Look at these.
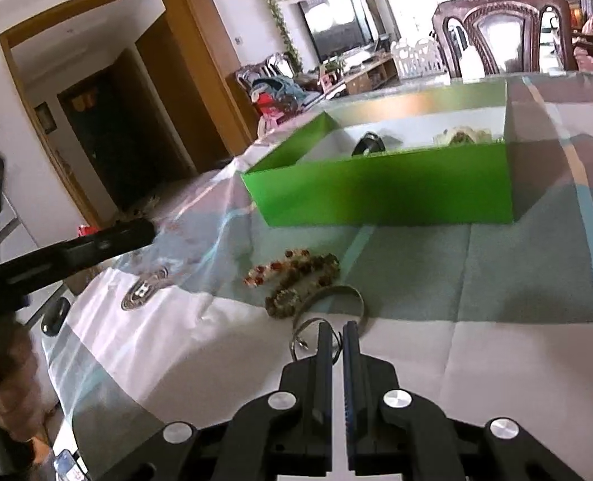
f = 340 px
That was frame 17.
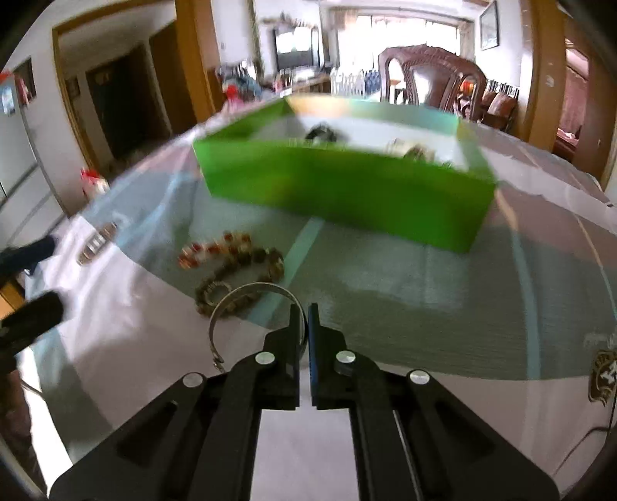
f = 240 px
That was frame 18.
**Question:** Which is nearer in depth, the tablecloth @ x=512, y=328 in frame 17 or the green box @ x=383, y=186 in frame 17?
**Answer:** the tablecloth

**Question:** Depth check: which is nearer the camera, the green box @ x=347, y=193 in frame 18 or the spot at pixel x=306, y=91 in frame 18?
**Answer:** the green box @ x=347, y=193 in frame 18

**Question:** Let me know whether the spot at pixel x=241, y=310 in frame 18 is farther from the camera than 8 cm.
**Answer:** yes

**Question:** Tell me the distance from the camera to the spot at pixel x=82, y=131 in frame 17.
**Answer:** 391.3 cm

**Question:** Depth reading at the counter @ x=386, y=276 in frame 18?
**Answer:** 16.7 cm

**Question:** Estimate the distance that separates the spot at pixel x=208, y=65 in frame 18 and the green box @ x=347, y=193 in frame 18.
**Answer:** 338.3 cm

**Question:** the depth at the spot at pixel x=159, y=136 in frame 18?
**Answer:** 341.5 cm

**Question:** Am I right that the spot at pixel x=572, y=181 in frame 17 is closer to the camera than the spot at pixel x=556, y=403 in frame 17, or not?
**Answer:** no

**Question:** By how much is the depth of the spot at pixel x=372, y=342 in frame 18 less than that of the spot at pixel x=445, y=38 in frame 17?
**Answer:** 74.2 cm

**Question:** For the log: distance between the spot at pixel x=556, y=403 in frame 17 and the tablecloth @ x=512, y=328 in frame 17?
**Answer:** 5.9 cm

